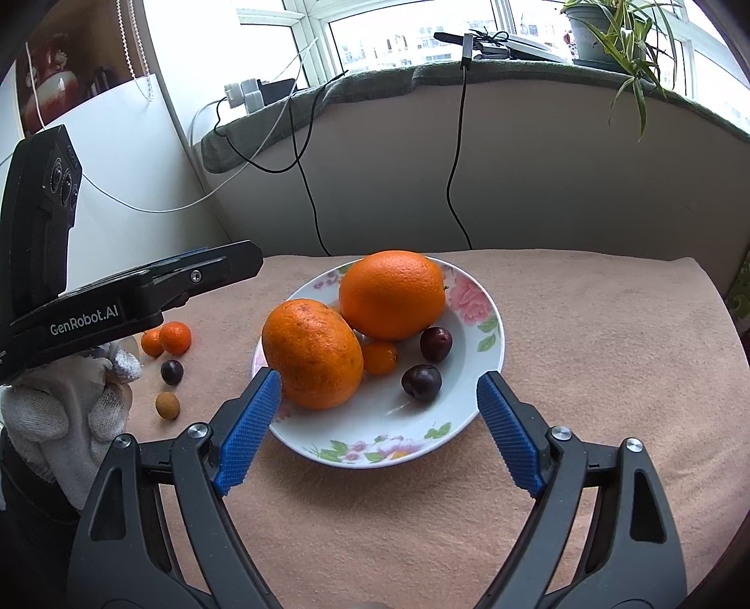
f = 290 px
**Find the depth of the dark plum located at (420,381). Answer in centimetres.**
approximately 16.7cm

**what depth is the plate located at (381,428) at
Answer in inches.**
approximately 6.3in

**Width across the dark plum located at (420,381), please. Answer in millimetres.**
approximately 24mm

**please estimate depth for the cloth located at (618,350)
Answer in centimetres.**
approximately 15.8cm

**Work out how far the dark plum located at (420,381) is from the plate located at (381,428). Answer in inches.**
approximately 1.5in

